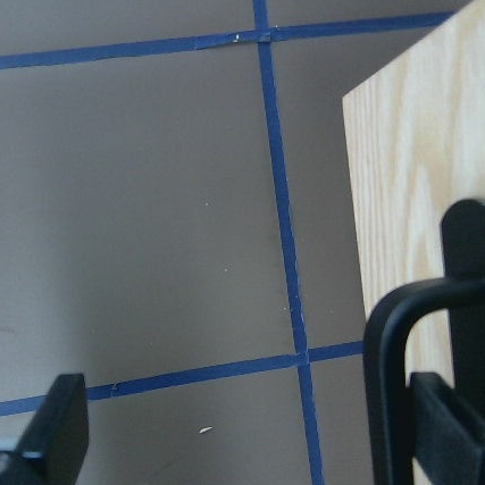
Q1. Does the end effector have to travel left to line up with the bar at (391, 420)?
A1. no

